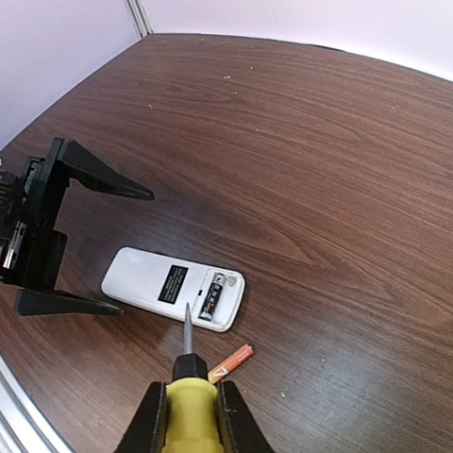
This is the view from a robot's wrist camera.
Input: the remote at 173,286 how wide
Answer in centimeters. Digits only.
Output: 5.3
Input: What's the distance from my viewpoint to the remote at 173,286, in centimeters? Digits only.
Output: 28.2
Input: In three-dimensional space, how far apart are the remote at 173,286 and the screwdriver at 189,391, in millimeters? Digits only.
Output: 200
